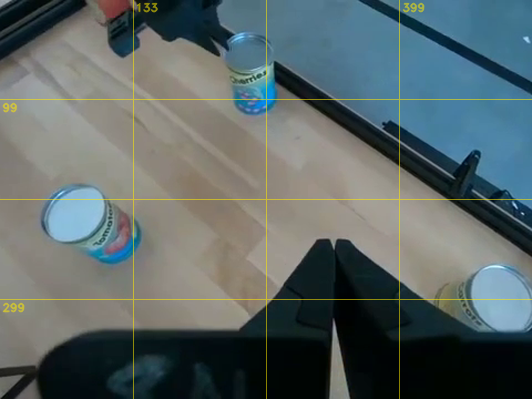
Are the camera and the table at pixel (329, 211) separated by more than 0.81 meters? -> no
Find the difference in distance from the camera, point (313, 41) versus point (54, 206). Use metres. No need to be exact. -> 1.27 meters
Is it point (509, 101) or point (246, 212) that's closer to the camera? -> point (246, 212)
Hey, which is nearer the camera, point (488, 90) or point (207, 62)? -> point (207, 62)
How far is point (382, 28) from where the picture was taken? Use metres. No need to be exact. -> 1.70 meters
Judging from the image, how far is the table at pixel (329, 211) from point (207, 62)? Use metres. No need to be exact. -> 0.32 meters
